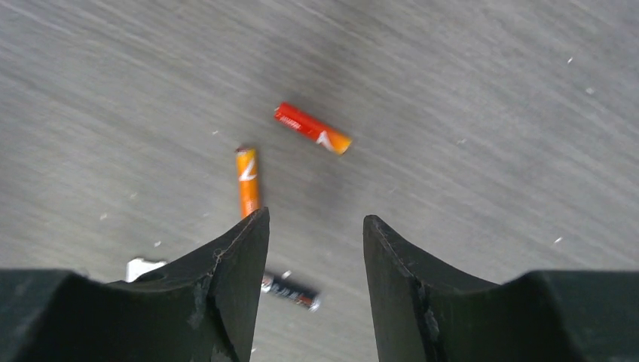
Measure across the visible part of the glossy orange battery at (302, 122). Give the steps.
Actual span ≈ 4.3 cm
Opposite edges: (277, 108), (347, 148)
Span in the image = √((347 - 277)² + (148 - 108)²) = 81 px
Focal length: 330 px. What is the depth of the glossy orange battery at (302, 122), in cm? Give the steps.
Distance from the camera = focal length · actual span / span in the image = 330 · 4.3 / 81 = 17.5 cm
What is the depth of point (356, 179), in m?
0.191
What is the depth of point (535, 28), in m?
0.173
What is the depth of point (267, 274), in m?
0.202
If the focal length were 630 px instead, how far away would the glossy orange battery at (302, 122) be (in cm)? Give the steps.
Distance from the camera = focal length · actual span / span in the image = 630 · 4.3 / 81 = 33.4 cm
